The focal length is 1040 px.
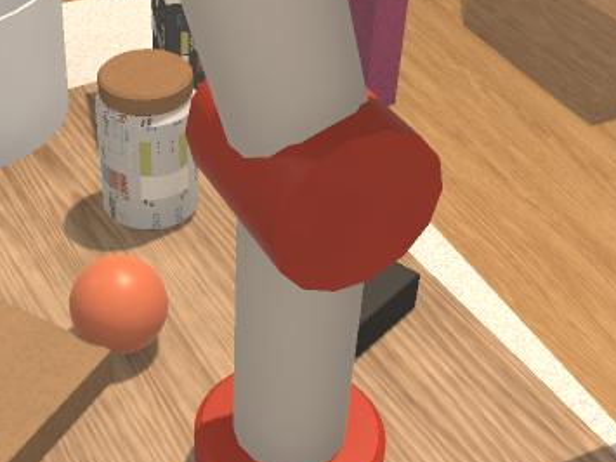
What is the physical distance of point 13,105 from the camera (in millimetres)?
715

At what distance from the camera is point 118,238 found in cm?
68.2

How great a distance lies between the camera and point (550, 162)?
6.618 feet

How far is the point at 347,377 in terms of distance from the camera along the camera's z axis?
19.01 inches

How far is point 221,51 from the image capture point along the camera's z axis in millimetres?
353

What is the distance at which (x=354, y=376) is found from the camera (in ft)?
1.973
